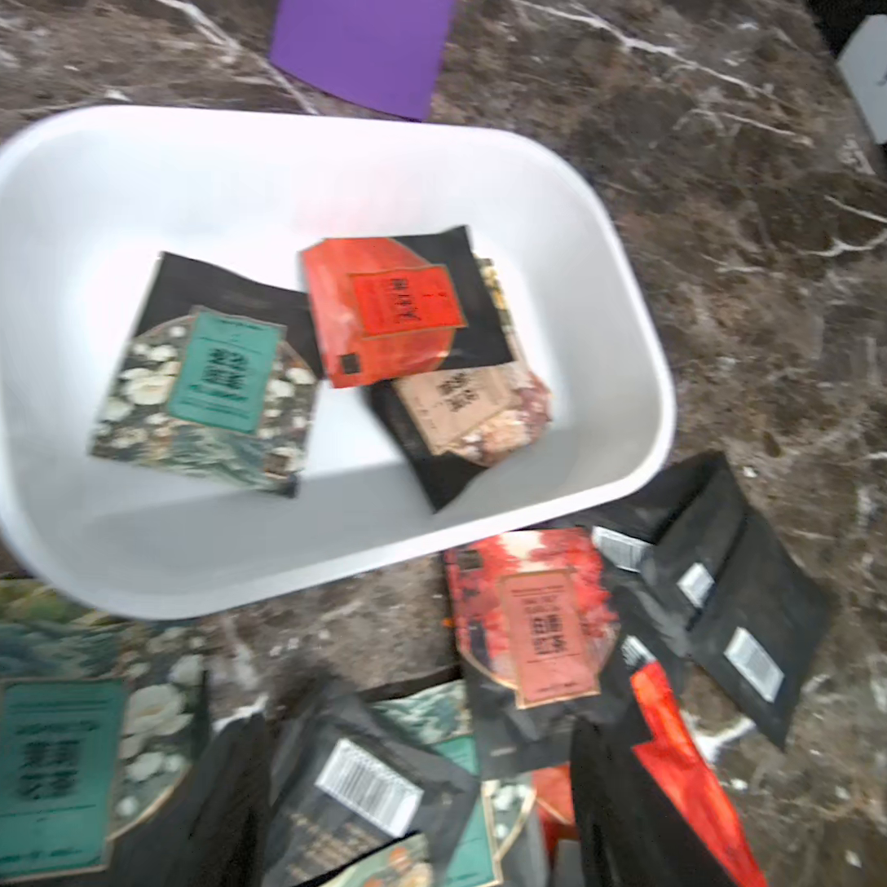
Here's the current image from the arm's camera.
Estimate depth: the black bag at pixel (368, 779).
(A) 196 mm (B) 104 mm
(A)
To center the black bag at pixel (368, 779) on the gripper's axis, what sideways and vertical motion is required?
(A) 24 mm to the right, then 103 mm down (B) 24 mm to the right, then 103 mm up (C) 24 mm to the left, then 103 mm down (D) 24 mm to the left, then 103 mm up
(C)
